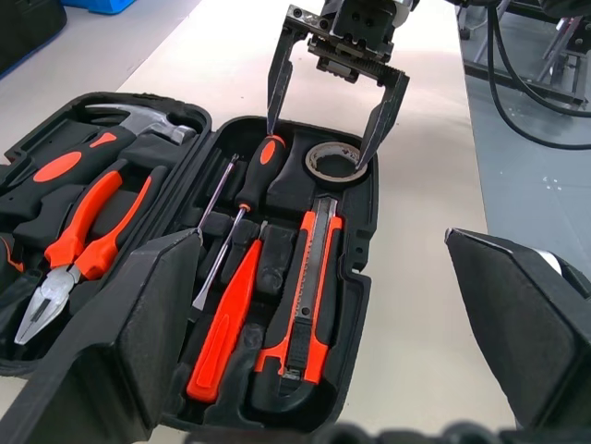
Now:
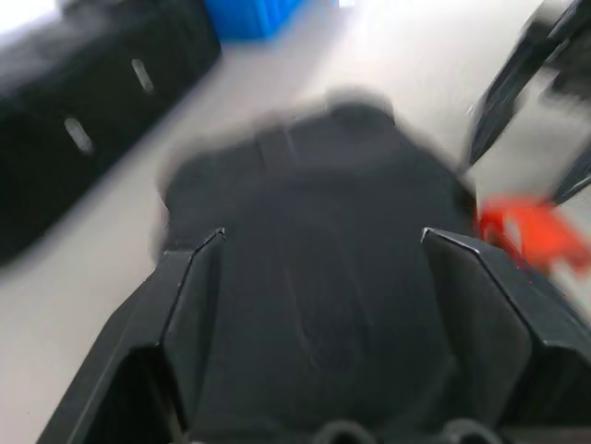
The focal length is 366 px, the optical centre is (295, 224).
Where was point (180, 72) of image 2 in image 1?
[24, 35]
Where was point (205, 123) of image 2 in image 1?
[49, 88]
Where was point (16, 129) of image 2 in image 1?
out of view
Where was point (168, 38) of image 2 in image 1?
out of view
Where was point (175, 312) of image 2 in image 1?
on the gripper
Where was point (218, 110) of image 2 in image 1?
[63, 77]
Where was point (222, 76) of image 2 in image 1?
[71, 44]
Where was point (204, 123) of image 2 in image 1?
[48, 88]
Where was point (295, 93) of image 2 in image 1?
[137, 72]
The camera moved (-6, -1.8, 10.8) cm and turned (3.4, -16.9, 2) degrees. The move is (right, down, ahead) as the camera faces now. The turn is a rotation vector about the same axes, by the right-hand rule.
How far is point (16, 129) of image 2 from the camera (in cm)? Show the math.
In image 1: out of view, so can't triangulate
Estimated depth ≈ 25.8 cm
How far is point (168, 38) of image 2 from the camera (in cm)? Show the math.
In image 1: out of view, so can't triangulate
Estimated depth ≈ 37.8 cm
